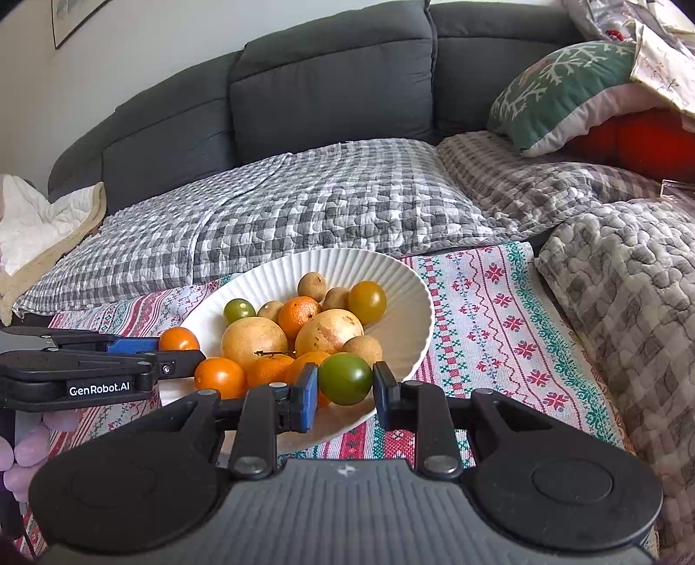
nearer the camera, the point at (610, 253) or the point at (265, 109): the point at (610, 253)
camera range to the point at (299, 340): 8.3 inches
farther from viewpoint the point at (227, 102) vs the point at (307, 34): the point at (227, 102)
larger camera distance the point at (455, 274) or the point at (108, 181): the point at (108, 181)
